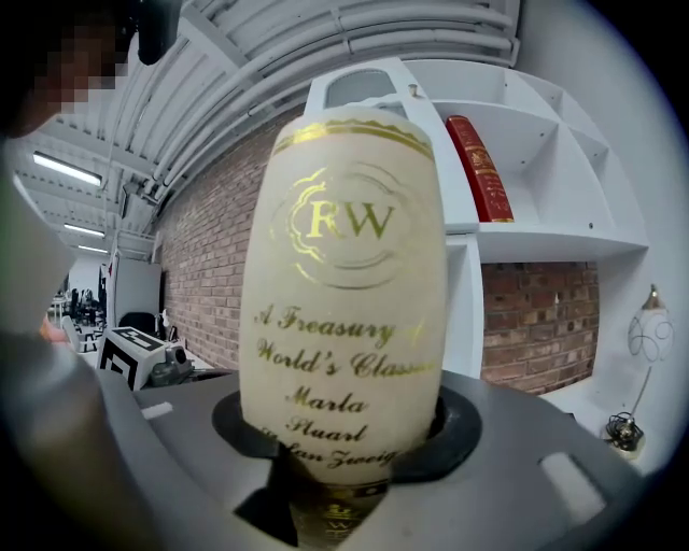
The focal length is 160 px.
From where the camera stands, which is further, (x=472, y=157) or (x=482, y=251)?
(x=482, y=251)

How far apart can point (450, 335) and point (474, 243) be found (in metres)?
0.183

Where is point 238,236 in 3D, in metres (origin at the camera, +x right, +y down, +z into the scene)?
(-0.594, -0.228, 0.812)

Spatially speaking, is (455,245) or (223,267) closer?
(455,245)

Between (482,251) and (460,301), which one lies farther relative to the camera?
(482,251)

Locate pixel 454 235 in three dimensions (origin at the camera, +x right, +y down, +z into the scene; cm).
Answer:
(15.8, -5.9, 20.2)

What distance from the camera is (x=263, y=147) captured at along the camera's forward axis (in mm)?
869

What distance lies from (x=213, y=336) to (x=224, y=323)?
0.167 m

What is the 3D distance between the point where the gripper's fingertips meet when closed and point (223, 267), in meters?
1.014

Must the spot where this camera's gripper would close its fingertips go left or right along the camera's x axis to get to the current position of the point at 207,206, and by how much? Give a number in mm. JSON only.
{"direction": "left", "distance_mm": 1098}

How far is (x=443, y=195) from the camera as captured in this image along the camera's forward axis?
0.641ft

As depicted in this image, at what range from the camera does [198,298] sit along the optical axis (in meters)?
0.913

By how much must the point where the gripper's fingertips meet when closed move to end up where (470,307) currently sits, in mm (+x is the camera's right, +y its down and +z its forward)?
(184, -10, 84)

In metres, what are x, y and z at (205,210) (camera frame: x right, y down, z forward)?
(-1.126, -0.539, 1.031)

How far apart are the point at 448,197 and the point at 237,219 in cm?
103.7

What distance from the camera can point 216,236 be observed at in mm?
899

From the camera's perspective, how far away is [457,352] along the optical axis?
0.761 ft

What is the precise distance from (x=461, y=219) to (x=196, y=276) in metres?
1.460

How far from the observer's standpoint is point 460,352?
21.7 cm

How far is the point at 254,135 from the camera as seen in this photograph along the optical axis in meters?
0.957

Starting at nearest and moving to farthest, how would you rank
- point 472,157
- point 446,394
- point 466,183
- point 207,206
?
point 446,394 < point 466,183 < point 472,157 < point 207,206

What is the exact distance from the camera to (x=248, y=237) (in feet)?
2.558

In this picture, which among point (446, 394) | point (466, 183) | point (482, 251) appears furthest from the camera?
point (482, 251)

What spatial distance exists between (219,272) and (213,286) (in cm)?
10.2

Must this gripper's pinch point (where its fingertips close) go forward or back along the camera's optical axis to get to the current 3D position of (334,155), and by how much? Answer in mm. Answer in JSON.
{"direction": "back", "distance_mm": 54}

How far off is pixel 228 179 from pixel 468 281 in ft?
4.873

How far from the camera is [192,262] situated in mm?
1007
